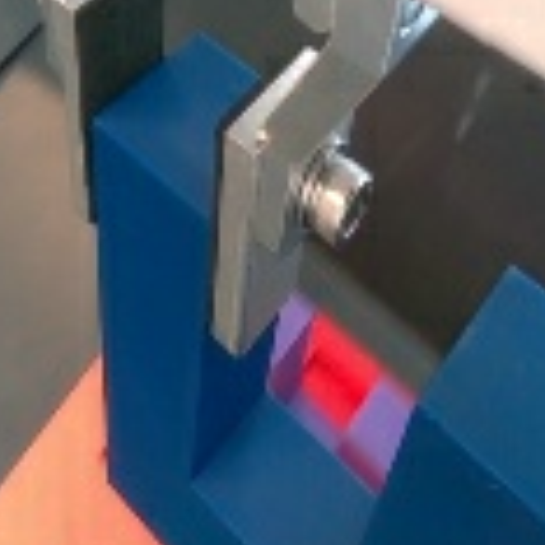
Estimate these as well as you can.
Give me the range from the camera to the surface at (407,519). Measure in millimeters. 122 millimeters
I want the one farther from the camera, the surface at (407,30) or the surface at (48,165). the surface at (48,165)
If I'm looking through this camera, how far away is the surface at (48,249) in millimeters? 505 millimeters
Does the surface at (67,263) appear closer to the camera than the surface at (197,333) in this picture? no
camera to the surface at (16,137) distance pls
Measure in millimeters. 542 millimeters
